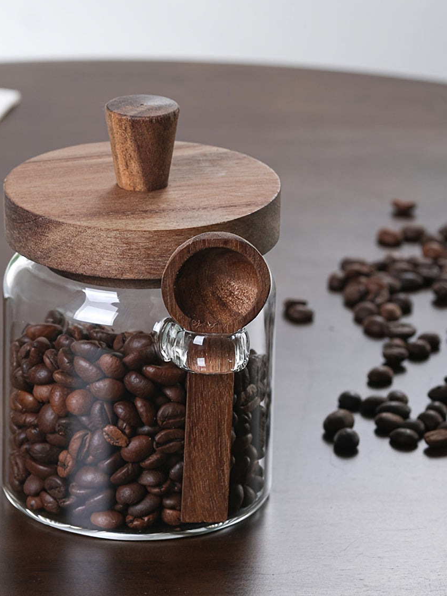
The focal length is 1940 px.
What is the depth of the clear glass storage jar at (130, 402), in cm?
60.7
